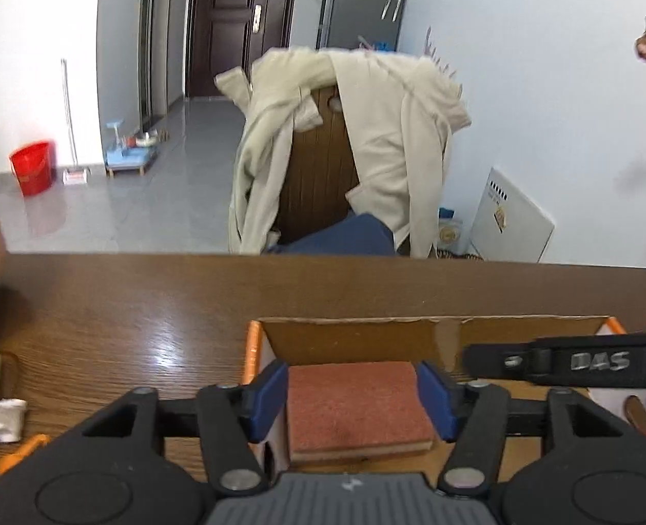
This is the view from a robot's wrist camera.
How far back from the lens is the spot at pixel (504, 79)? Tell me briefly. The spot at pixel (504, 79) sits about 117.7 cm away.
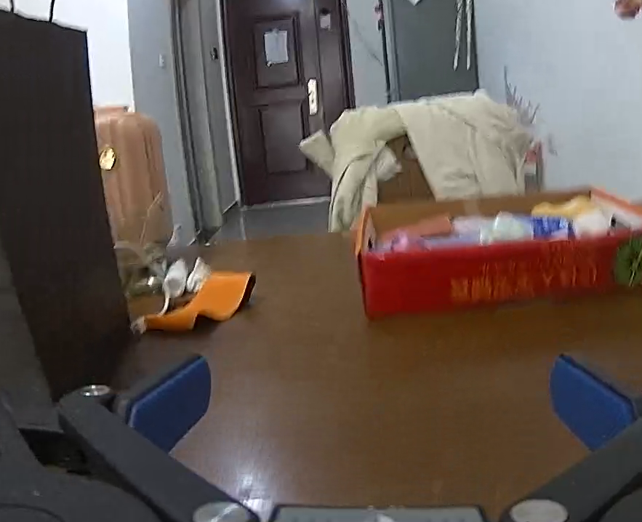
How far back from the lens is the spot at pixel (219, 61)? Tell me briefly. The spot at pixel (219, 61) sits about 469.4 cm away.
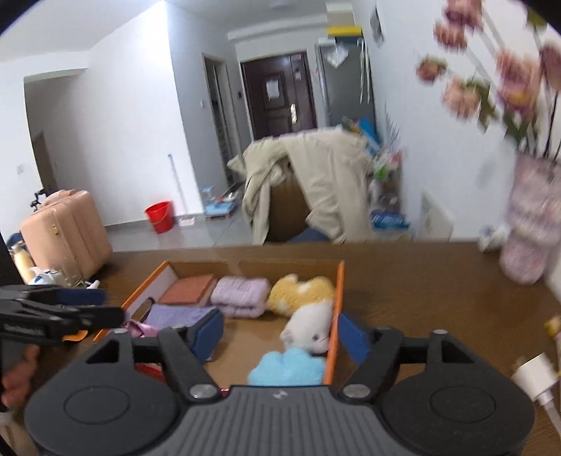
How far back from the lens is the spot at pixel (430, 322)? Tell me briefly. The spot at pixel (430, 322) sits about 33.5 cm away.
